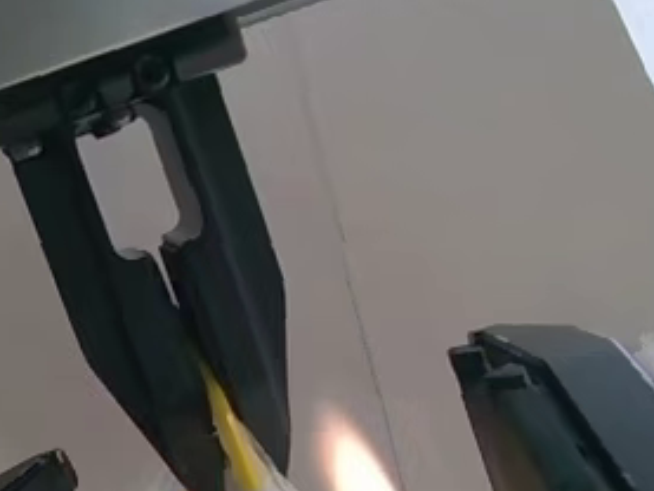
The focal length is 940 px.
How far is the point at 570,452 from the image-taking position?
7.3cm

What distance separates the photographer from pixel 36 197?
15.1cm

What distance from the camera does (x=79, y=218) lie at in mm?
151

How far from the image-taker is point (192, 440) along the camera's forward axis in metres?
0.162

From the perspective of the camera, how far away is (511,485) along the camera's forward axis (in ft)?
0.259

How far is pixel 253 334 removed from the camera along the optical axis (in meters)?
0.160

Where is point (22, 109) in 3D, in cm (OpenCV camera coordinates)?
(-4.7, -2.1, 14.2)

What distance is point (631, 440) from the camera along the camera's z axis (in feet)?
0.232

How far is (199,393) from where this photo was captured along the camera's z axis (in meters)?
0.160

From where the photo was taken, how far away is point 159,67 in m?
0.144

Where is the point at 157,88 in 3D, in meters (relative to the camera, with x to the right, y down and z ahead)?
(-0.026, -0.024, 0.145)

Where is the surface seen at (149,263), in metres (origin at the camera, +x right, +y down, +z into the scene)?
(-0.030, 0.003, 0.157)
